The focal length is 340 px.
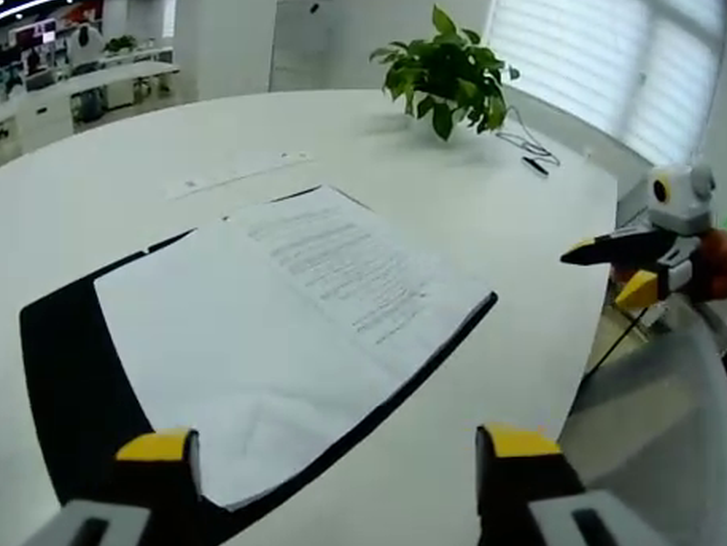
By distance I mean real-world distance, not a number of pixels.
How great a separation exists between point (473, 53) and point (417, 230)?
0.657 m

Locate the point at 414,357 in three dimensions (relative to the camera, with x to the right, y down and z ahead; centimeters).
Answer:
(4.7, 7.6, 29.6)

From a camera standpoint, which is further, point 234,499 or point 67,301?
point 67,301

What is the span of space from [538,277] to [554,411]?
0.752 ft

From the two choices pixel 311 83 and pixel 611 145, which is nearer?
pixel 611 145

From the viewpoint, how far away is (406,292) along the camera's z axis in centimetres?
36.4

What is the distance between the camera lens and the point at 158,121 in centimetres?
72.1

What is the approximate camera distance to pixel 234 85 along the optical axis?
2.479 metres

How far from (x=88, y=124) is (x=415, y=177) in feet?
14.629

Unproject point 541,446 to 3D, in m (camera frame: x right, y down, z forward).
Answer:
(0.055, 0.052, 0.082)

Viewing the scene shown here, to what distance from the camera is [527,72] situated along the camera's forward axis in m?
1.892

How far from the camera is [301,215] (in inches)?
17.47

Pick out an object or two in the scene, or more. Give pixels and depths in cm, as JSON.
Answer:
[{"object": "black folder", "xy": [66, 376], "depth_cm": 20.3}, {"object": "potted plant", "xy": [446, 75], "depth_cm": 75.9}, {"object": "printed page", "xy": [358, 271], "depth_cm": 37.5}]

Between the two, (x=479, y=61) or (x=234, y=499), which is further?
(x=479, y=61)

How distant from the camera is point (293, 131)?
29.21 inches

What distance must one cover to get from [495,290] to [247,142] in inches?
22.32

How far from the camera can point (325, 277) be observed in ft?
1.174

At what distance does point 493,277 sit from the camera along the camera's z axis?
0.434 m
